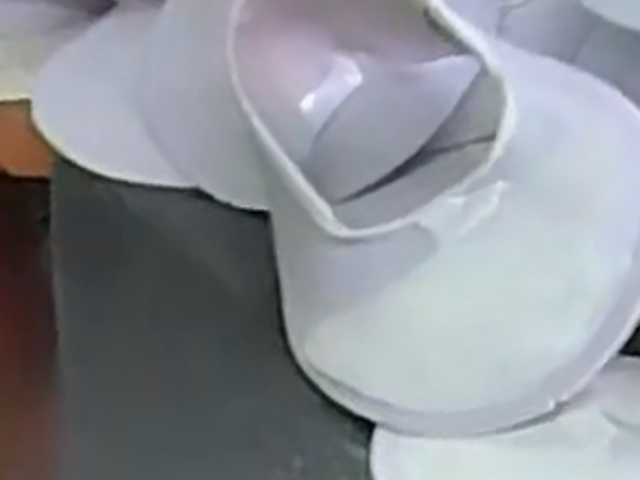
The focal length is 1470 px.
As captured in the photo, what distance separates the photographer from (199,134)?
0.544 metres

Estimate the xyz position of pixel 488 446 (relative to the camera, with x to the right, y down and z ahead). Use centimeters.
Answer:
(4.7, 5.7, 40.2)

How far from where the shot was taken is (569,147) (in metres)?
0.419

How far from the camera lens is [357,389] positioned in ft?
1.393

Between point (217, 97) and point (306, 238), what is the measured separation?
9.5cm

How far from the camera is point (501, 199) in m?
0.411

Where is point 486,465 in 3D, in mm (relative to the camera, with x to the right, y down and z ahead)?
(46, 62, 399)

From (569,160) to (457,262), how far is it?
43 mm

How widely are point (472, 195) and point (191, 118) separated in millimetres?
167

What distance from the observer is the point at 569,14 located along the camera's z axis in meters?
0.494

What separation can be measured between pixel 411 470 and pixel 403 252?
2.52 inches

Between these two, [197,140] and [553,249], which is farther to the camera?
[197,140]

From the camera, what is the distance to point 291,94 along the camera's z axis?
1.669ft

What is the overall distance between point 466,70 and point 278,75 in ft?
0.208

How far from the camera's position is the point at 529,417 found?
0.399m

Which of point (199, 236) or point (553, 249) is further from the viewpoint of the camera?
point (199, 236)

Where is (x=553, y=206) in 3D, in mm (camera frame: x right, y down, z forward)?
(65, -9, 406)

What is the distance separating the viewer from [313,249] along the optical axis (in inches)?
17.50

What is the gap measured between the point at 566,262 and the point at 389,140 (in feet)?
0.436

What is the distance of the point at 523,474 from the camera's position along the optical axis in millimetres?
392

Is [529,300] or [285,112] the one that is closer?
[529,300]
